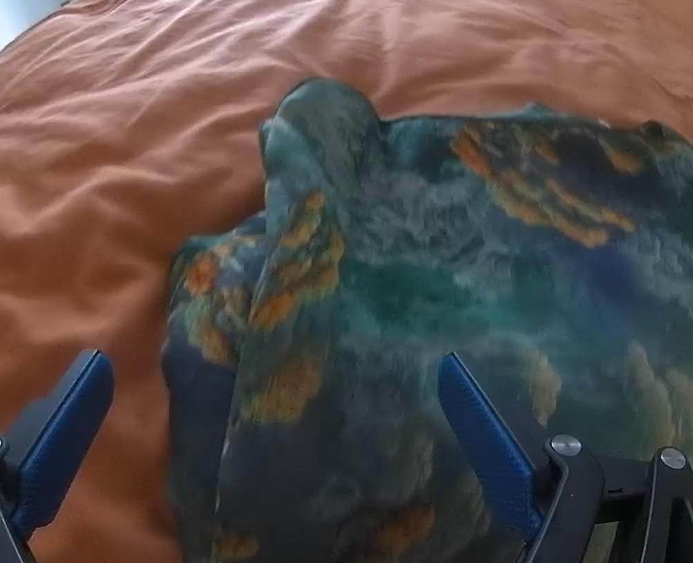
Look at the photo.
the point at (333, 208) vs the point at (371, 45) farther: The point at (371, 45)
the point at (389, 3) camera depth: 48.1 cm
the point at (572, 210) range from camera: 17.9 cm
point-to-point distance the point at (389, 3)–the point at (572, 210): 45.3 cm
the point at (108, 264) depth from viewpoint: 19.0 cm
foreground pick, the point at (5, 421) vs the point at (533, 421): The point at (533, 421)
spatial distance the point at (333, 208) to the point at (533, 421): 10.1 cm
